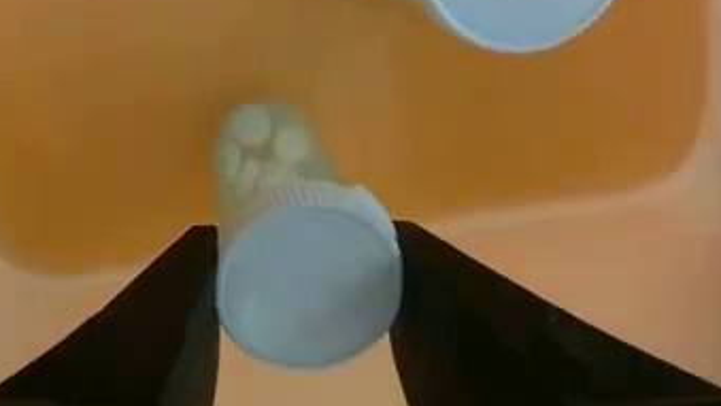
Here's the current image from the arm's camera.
How far away from the viewer does the point at [449, 392] sit? Report lengths in millimeters. Answer in a sentence.
=> In camera coordinates, the point at [449, 392] has a depth of 91 mm.
Please determine whether the point at [92, 145] is closer to the camera than the point at [464, 383]. Write 1 for yes and 0 for no.
=> 0
Compare the point at [392, 285] with the point at [600, 22]: which one is closer to the camera? Answer in a sentence.
=> Looking at the point at [392, 285] and the point at [600, 22], what sits nearer the lens is the point at [392, 285].
how far the point at [92, 145] from the point at [343, 273]
Report lengths in millimeters. Answer in a sentence.
=> The Euclidean distance from the point at [92, 145] to the point at [343, 273] measures 79 mm.
